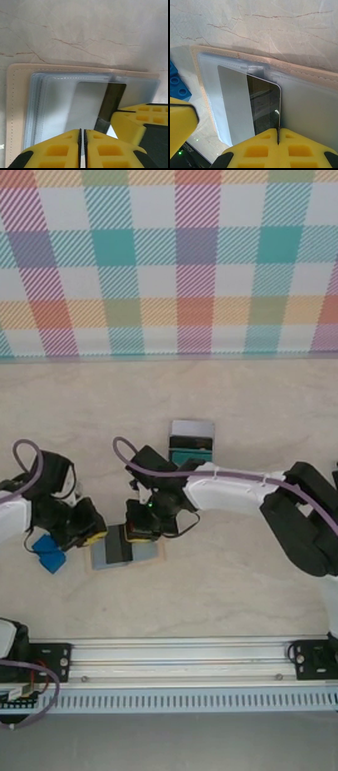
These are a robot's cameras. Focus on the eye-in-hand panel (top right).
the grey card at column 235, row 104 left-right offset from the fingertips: left: 3.5 cm
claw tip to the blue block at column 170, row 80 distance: 14.9 cm
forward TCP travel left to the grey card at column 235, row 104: 3.2 cm
